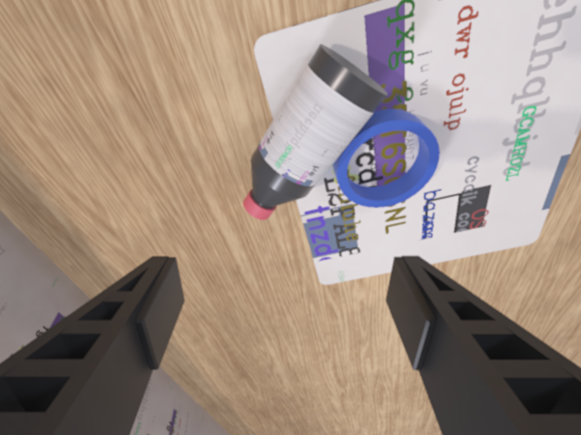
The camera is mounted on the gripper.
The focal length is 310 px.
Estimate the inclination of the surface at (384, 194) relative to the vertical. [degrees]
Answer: 1°
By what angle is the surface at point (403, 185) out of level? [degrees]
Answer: 90°
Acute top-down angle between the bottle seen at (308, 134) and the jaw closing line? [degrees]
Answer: 58°
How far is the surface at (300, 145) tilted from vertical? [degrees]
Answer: 69°
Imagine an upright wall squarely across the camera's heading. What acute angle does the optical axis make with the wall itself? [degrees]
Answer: 41°
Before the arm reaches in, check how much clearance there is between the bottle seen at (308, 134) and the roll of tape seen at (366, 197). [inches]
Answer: 0.3 in
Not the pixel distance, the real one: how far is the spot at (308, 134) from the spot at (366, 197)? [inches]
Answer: 4.7 in
